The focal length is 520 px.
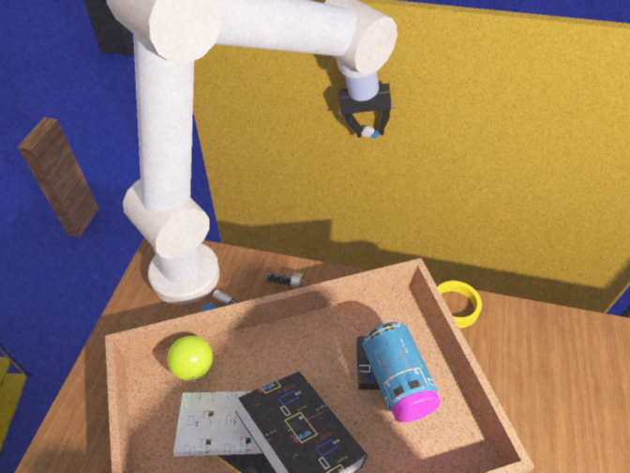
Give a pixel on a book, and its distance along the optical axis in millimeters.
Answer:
(298, 429), 777 millimeters

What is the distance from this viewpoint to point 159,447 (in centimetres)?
84.9

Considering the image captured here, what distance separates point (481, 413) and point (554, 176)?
0.628 meters

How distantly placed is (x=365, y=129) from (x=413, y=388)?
2.067ft

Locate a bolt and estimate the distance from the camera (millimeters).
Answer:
[286,280], 1037 millimeters

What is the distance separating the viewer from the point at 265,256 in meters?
1.104

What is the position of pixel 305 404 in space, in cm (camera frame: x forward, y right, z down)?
(81.8, -1.6, 26.4)

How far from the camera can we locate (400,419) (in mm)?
820

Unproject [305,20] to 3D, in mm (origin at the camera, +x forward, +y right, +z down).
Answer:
(819, -16, -342)

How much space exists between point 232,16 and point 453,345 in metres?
0.649

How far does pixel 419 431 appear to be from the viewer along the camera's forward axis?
87.2 centimetres

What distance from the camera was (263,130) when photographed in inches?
51.60

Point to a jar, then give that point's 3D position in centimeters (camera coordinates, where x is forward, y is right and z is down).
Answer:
(400, 372), at (81.8, 13.4, 21.3)

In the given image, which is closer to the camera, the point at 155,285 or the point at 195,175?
the point at 155,285

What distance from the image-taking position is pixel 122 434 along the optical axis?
2.663ft

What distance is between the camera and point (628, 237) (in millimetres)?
1324

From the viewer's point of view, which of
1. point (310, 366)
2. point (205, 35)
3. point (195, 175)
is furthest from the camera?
point (195, 175)

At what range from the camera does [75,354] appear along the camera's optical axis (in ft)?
6.397

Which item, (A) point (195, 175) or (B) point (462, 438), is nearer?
(B) point (462, 438)

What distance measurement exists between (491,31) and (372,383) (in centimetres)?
69.4
